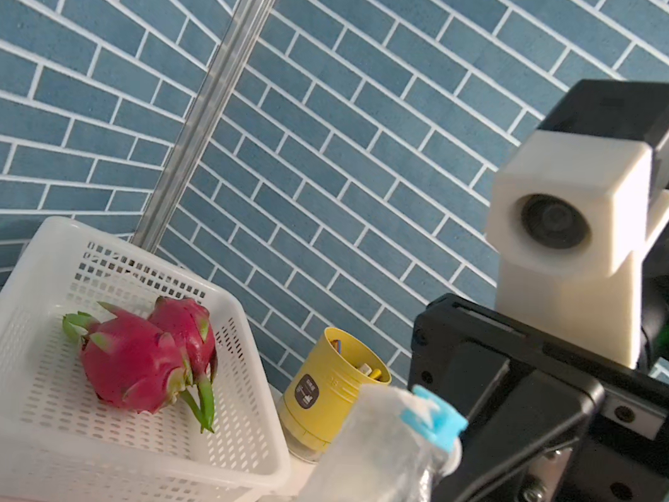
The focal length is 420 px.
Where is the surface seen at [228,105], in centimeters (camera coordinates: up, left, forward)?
(21.7, 17.8, 72.2)

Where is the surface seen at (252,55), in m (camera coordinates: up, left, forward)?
(0.282, 0.134, 0.709)

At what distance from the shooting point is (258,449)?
39.4cm

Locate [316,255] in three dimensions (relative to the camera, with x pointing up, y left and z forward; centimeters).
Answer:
(-1.3, 3.3, 71.4)

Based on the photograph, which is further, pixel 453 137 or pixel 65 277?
pixel 453 137

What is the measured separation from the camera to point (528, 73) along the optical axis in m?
0.637

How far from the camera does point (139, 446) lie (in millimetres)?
407

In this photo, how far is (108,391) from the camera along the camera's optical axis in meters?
0.394

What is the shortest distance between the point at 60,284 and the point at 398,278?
1.569 feet

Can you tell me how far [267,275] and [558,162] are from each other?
0.644 metres

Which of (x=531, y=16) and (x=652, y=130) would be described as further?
(x=531, y=16)

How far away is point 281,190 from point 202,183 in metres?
0.143

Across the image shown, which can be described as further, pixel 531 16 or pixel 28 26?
pixel 531 16

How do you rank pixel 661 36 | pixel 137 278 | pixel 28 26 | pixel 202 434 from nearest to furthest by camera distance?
pixel 28 26, pixel 202 434, pixel 137 278, pixel 661 36

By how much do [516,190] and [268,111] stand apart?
2.099ft

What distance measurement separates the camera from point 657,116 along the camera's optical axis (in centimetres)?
11.5

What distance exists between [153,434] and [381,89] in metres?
0.544

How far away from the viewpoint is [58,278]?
19.48 inches

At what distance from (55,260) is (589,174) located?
532mm

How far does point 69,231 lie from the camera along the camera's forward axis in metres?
0.495

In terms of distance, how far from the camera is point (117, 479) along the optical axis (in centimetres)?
29.7

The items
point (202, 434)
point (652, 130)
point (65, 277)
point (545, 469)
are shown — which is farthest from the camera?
point (65, 277)

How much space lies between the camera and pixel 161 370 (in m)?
0.404
